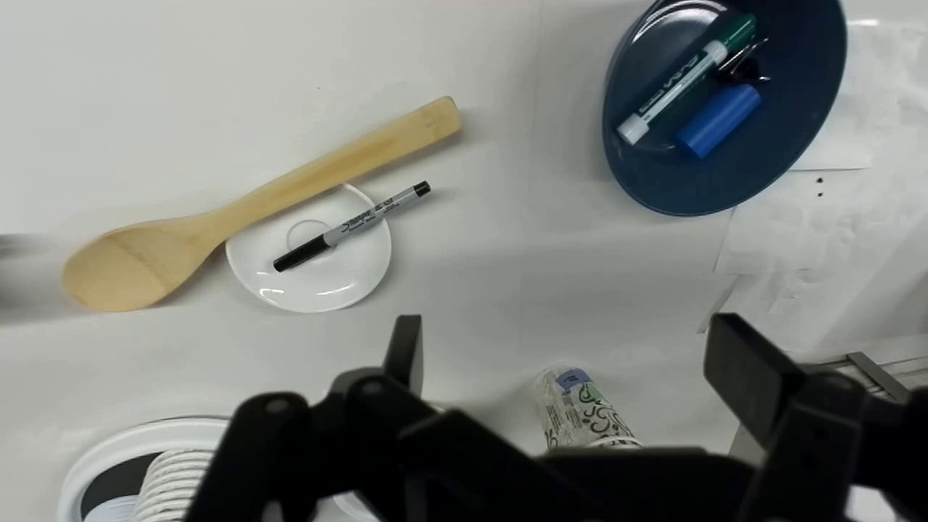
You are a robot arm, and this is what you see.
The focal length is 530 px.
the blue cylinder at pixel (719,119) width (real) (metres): 0.03
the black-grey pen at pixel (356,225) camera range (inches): 16
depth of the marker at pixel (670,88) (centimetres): 40
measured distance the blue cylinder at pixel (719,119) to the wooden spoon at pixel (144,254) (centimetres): 43
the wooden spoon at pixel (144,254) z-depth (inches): 15
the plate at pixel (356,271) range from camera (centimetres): 44
